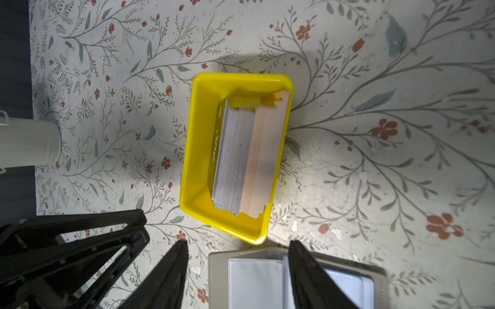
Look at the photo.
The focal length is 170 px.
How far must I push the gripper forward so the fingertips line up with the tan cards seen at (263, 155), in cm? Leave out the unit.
5.8

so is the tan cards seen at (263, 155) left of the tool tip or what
no

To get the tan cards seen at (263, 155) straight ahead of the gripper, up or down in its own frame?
up

